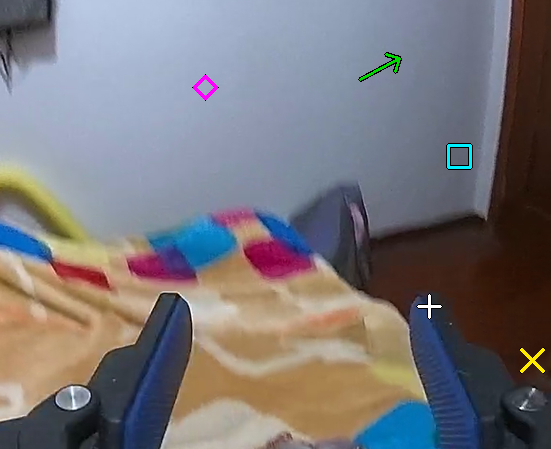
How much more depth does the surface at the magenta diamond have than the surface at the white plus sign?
The additional distance from the camera to the surface at the magenta diamond, beyond the surface at the white plus sign, is 1.41 meters.

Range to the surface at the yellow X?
The distance between the camera and the surface at the yellow X comes out to 1.40 meters.

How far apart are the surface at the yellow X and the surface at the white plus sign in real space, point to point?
In the real scene, the surface at the yellow X and the surface at the white plus sign are separated by 1.57 meters, point to point.

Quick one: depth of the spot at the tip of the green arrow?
Seen from the camera, the spot at the tip of the green arrow lies at a depth of 1.81 meters.

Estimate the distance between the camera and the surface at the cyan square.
The surface at the cyan square sits 2.17 meters from the camera.

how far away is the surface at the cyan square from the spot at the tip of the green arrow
The spot at the tip of the green arrow and the surface at the cyan square sit about 0.62 meters from each other.

